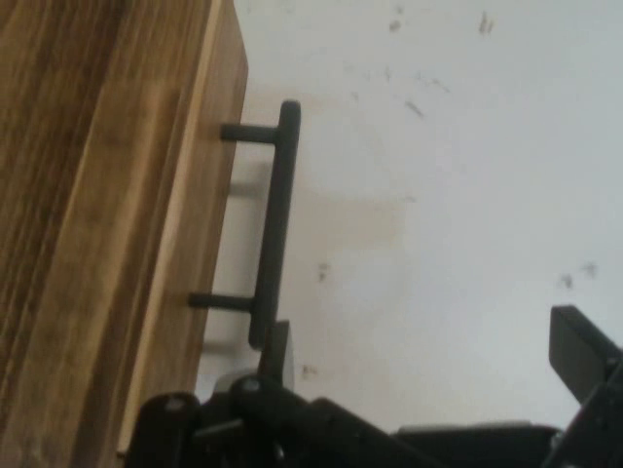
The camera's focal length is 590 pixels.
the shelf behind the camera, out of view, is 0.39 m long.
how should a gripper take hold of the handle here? close the fingers around the middle of the long bar, between the two posts, and pull gently straight out.
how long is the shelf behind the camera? the shelf is 0.39 m long.
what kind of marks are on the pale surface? small dark scuffs and faint stains
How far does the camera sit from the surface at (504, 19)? Around 0.532 m
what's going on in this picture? a dark gripper is close to a brown wooden piece with a black bar handle, above a pale, smudged surface.
